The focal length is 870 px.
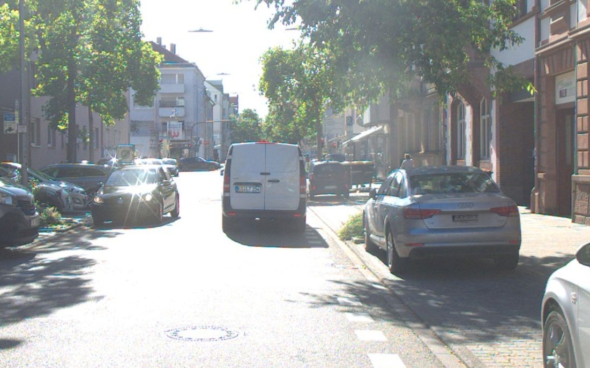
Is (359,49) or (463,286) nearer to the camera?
(463,286)

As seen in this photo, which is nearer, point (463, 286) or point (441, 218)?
point (463, 286)

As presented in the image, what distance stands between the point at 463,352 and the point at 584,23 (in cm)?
1432

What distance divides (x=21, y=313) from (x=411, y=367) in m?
4.24

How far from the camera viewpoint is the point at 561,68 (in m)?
21.8

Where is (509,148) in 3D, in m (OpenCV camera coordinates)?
(6.64, -1.05, 27.26)

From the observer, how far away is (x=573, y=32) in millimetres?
20501

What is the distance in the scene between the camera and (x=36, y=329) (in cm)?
795

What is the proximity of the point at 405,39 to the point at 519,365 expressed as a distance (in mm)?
10239

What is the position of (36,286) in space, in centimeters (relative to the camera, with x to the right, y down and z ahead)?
(-327, 124, 1082)

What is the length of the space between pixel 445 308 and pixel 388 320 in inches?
35.6

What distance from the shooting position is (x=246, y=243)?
53.1 feet

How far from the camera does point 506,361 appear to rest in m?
6.90

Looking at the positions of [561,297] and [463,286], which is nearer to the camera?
[561,297]

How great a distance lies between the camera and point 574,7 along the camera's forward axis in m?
20.6

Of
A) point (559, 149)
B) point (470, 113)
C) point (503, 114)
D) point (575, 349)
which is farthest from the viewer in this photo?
point (470, 113)

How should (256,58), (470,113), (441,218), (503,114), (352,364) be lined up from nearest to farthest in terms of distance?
1. (352,364)
2. (441,218)
3. (503,114)
4. (470,113)
5. (256,58)

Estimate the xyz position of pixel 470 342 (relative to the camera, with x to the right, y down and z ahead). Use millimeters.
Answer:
(1516, 1314, 7663)

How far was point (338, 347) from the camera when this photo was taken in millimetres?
7331

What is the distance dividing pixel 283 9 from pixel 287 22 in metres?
0.37

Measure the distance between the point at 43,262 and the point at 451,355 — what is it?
26.9 ft

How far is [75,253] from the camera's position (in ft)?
48.6

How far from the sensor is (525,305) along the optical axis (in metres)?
9.45
